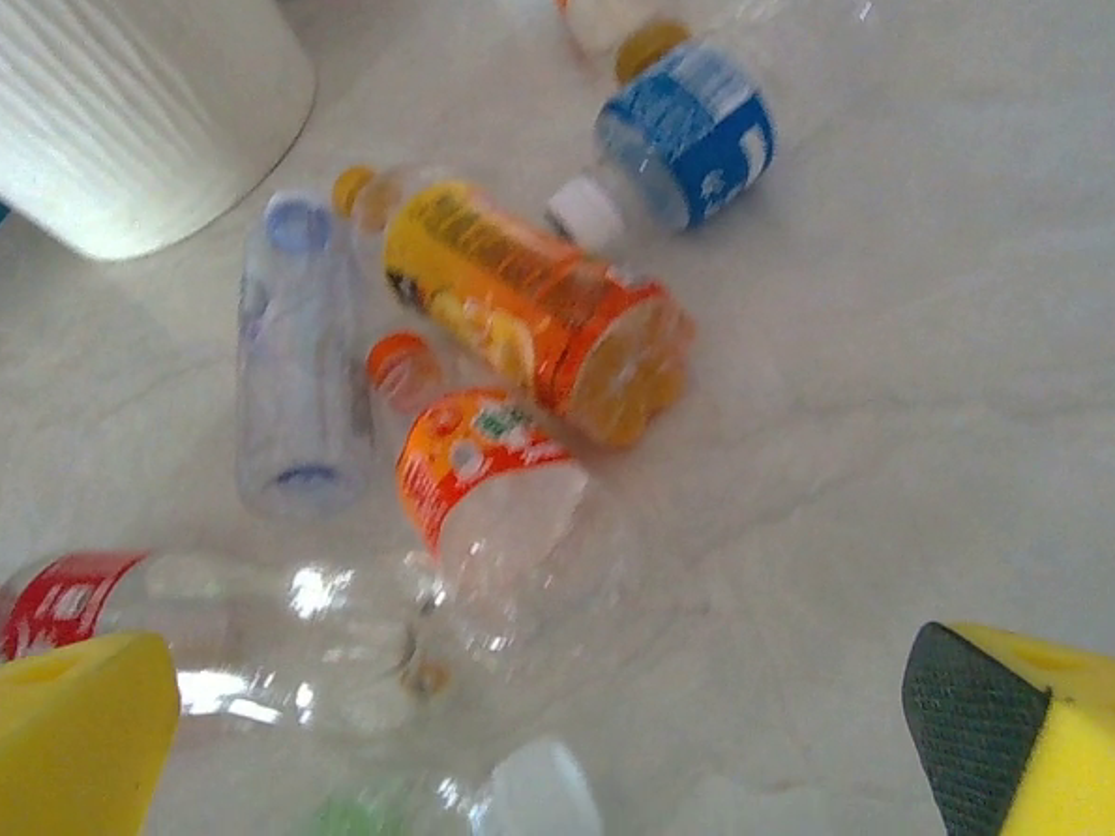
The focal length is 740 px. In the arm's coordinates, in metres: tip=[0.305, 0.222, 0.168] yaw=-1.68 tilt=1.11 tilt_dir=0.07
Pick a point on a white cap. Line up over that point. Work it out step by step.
White cap: at (581, 209)
Going straight down, the gripper lands at: (720, 802)
Error right in the picture ≈ -0.018 m
Error up in the picture ≈ 0.207 m
Picture right, in the arm's axes = (cos(yaw), sin(yaw)) = (cos(-1.68), sin(-1.68)) = (-0.109, -0.994)
Picture up, in the arm's axes = (-sin(yaw), cos(yaw)) = (0.994, -0.109)
Move = error right × picture right + error up × picture up = -0.018 × (-0.109, -0.994) + 0.207 × (0.994, -0.109) = (0.208, -0.005) m
New position = tip + move = (0.305, 0.222) + (0.208, -0.005) = (0.513, 0.217) m
Length of the move = √(0.208² + (-0.005)²) = 0.208 m
Already lined up (within 0.02 m)? 0.208 ≥ 0.02, so no
